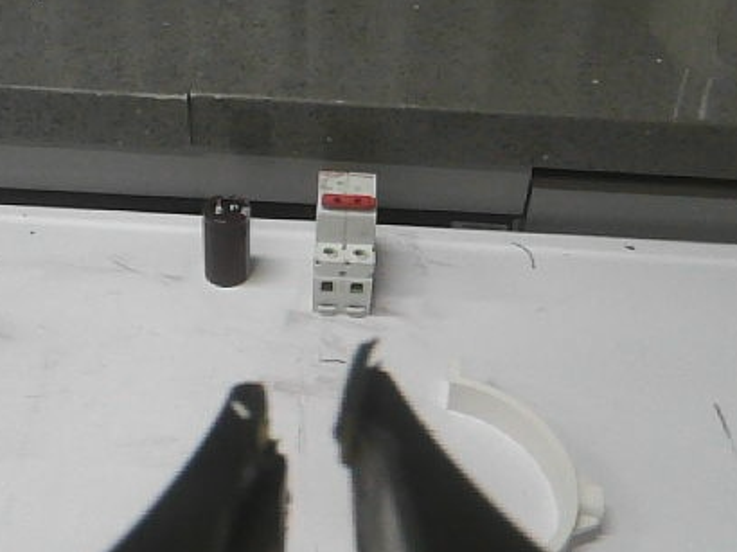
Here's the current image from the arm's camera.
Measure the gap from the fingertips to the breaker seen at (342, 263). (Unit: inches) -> about 15.6 inches
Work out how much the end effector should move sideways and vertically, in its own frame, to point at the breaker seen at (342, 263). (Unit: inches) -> right 0.8 inches, then down 5.6 inches
